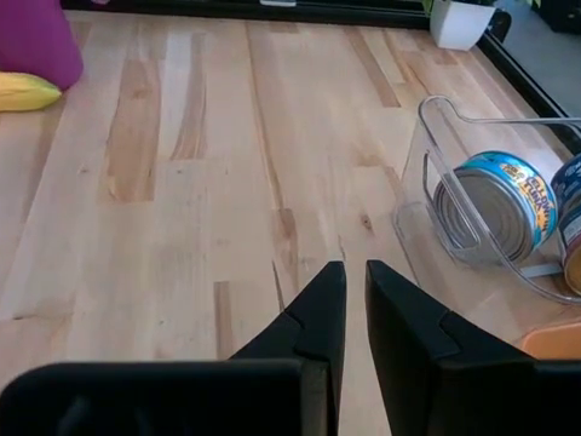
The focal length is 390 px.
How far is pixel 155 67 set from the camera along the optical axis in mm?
450

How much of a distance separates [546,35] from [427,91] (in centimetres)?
309.5

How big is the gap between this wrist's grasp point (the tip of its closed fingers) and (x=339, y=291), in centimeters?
2.5

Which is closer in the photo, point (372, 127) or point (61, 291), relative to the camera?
point (61, 291)

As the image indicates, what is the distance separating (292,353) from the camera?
0.060 m

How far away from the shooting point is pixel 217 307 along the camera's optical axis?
0.273 m

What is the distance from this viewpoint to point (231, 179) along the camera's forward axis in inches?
13.80

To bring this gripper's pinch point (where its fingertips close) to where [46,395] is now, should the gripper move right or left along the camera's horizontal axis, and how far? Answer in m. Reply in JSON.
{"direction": "left", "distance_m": 0.041}

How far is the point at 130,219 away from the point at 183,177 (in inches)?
2.29

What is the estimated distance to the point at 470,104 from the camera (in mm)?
470

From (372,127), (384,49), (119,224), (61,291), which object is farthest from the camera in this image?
(384,49)

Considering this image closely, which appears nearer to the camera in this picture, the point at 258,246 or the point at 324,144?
the point at 258,246

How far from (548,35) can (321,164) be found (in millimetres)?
3307

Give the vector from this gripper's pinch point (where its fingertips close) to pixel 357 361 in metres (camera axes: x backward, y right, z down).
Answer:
(-0.148, 0.024, 0.077)

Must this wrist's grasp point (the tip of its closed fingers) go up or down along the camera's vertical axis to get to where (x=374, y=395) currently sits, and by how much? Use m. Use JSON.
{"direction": "down", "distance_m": 0.093}

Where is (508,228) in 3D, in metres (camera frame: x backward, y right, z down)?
(-0.261, 0.153, 0.007)

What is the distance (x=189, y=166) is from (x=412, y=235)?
0.666 ft

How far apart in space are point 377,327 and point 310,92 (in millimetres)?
396

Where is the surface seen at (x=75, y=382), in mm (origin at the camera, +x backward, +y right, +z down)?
(-36, -19, 14)

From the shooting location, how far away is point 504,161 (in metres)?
0.264

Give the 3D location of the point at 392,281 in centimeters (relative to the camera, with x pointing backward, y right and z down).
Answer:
(-8.8, 2.3, 1.4)

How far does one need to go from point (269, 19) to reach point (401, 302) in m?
0.562

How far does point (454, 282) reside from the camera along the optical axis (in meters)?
0.300

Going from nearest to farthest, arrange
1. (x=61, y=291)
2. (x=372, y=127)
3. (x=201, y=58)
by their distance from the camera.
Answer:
(x=61, y=291) → (x=372, y=127) → (x=201, y=58)

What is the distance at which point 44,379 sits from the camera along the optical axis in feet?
0.120

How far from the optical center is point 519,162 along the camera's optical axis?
0.262m

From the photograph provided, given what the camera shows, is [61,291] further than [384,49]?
No
